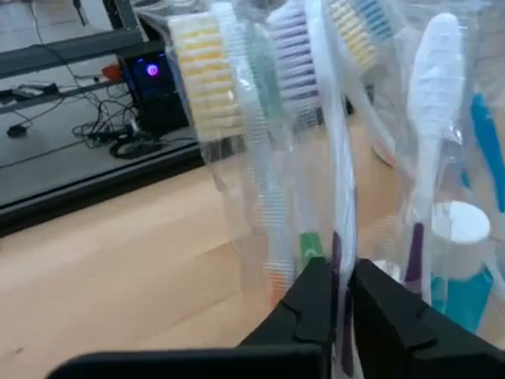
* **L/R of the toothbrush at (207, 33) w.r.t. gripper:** Left.
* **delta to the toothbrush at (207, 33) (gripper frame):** Left: 0.036 m, up: 0.065 m, forward: 0.006 m.
